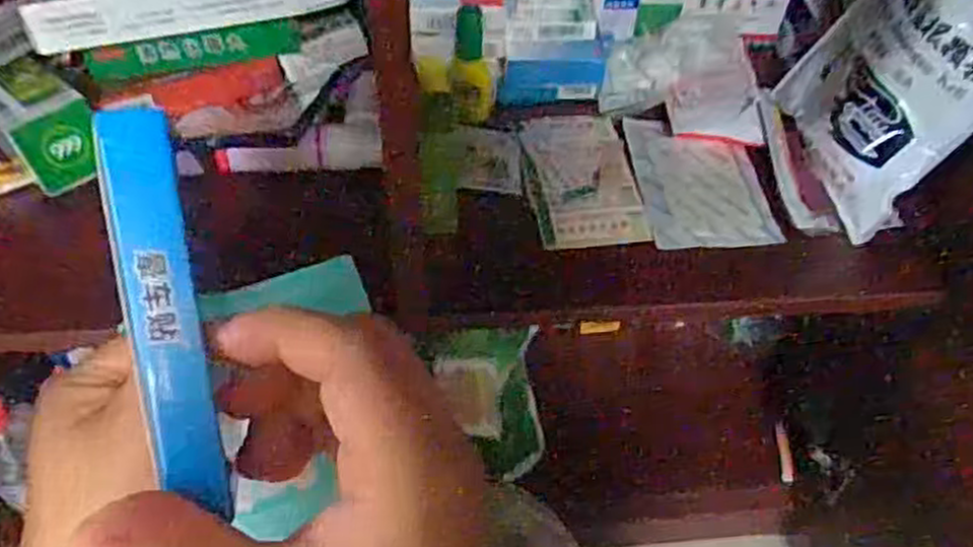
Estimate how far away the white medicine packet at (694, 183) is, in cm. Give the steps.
Edges: (623, 118), (785, 241)
True size ~ 16.2 cm
Size in the image = sqrt((785 - 623)**2 + (241 - 118)**2) = 203 px
Focal length ~ 790 px
Depth = focal length * true size / size in the image = 790 * 16.2 / 203 = 63.0 cm
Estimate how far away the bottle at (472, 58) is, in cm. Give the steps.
Edges: (473, 3), (473, 123)
True size ~ 9.3 cm
Size in the image = 123 - 3 = 120 px
Depth = focal length * true size / size in the image = 790 * 9.3 / 120 = 61.2 cm
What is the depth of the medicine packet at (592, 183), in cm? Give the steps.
Edges: (522, 123), (650, 240)
True size ~ 13.6 cm
Size in the image = sqrt((650 - 522)**2 + (240 - 123)**2) = 173 px
Depth = focal length * true size / size in the image = 790 * 13.6 / 173 = 62.1 cm
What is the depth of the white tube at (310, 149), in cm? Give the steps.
Edges: (214, 152), (381, 147)
True size ~ 12.3 cm
Size in the image = sqrt((381 - 214)**2 + (152 - 147)**2) = 167 px
Depth = focal length * true size / size in the image = 790 * 12.3 / 167 = 58.2 cm
